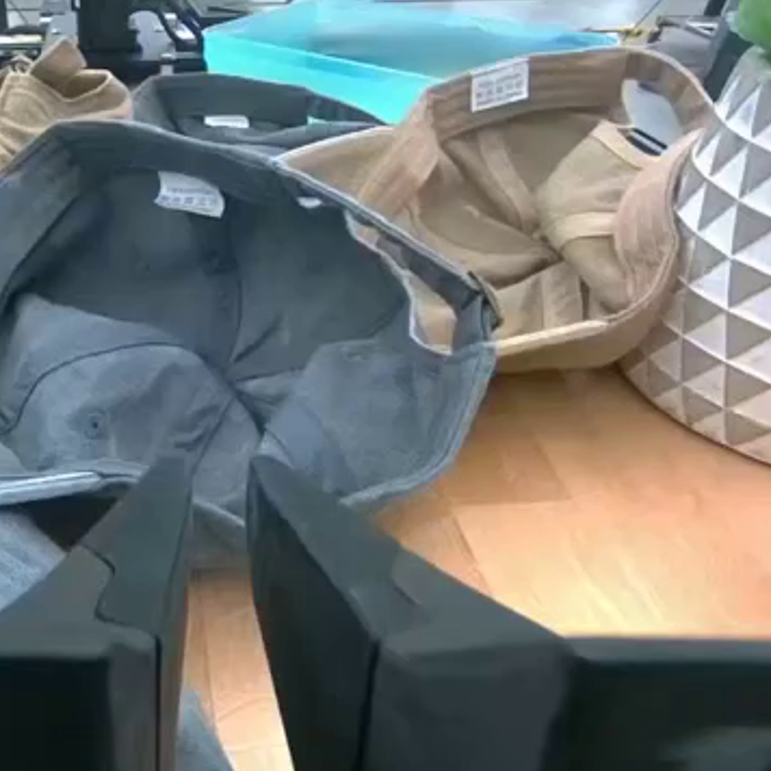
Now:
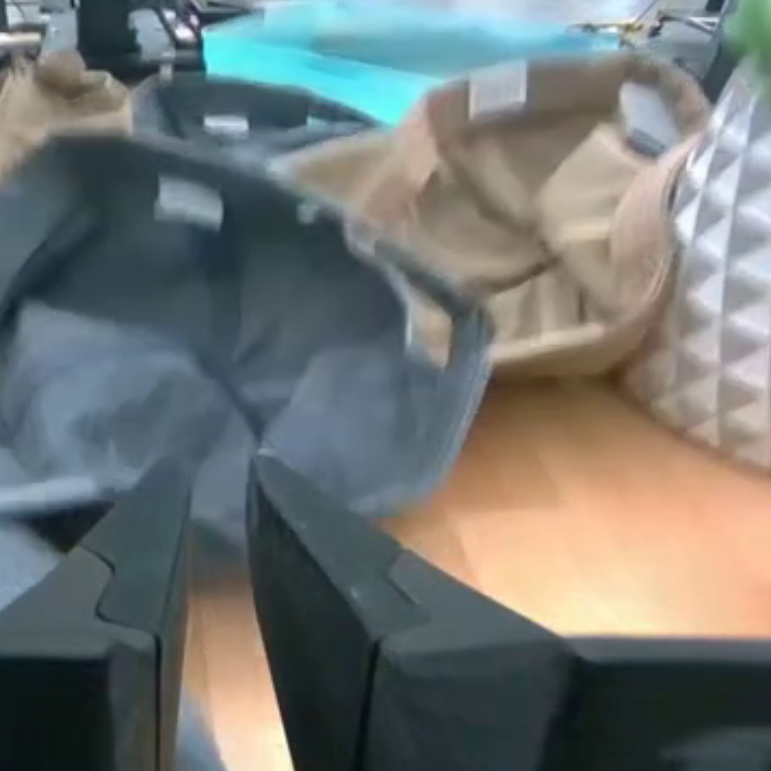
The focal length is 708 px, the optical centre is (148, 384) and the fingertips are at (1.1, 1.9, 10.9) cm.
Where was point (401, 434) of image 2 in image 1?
[404, 428]
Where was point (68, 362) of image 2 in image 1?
[68, 357]
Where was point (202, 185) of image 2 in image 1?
[203, 180]
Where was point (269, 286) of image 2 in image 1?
[271, 280]
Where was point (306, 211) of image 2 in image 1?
[307, 204]
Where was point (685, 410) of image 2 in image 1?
[691, 403]
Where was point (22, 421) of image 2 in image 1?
[21, 415]
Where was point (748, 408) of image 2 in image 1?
[754, 401]
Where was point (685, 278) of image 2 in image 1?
[690, 271]
